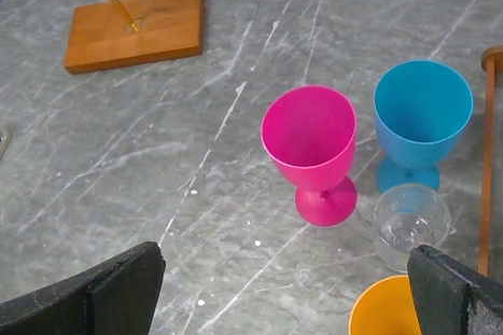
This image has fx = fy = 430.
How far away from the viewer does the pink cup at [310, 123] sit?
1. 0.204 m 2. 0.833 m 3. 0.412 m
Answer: 3
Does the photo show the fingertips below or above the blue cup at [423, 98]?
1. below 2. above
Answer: 1
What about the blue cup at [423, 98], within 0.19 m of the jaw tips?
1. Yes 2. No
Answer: 2
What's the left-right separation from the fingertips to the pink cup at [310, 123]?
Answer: right: 0.012 m
